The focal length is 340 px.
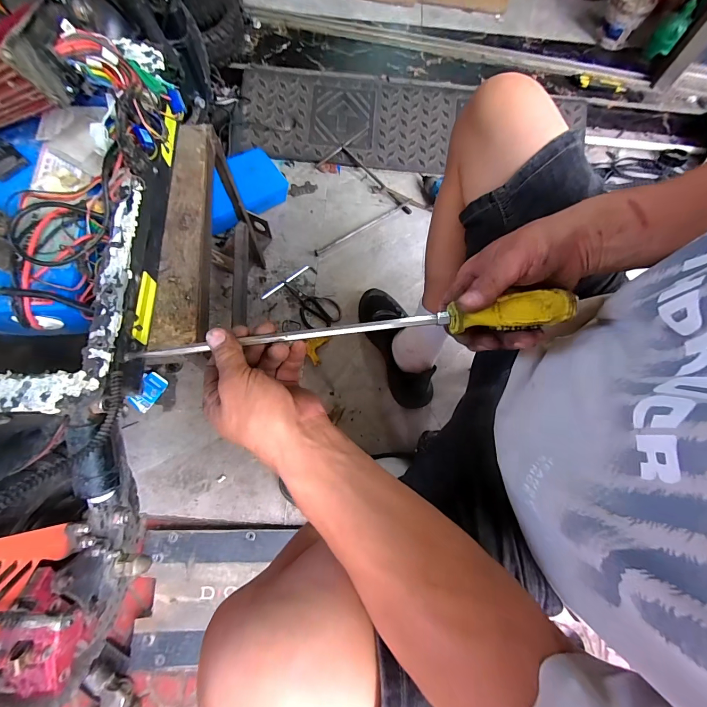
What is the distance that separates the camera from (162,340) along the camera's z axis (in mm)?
396

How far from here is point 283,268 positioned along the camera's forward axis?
863 millimetres

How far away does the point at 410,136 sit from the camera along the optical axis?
0.979 metres

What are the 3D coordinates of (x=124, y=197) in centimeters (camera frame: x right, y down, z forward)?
(-22.7, -15.4, 34.1)

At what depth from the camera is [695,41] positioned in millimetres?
955

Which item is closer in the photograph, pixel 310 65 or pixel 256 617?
pixel 256 617

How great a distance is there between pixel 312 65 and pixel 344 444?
118.3 centimetres

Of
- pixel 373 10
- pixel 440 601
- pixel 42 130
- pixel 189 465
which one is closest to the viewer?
pixel 440 601

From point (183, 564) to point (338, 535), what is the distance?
0.554 m

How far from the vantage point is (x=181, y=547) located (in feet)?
2.089

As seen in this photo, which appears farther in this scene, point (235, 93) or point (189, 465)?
point (235, 93)

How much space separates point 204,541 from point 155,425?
255mm

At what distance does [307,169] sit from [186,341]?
0.765 m

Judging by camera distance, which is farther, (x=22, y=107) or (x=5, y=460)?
(x=22, y=107)

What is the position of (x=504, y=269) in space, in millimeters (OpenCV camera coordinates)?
(129, -71, 293)

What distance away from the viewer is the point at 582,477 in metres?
0.246

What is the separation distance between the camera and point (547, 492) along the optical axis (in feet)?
0.846

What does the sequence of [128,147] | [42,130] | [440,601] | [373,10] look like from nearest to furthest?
[440,601], [128,147], [42,130], [373,10]

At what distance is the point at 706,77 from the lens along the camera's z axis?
3.343 feet

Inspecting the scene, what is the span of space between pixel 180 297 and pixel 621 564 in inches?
17.73

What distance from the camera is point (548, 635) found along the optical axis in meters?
0.229

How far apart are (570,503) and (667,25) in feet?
5.070

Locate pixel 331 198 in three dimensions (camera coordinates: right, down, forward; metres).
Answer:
(-0.060, -0.422, 0.936)
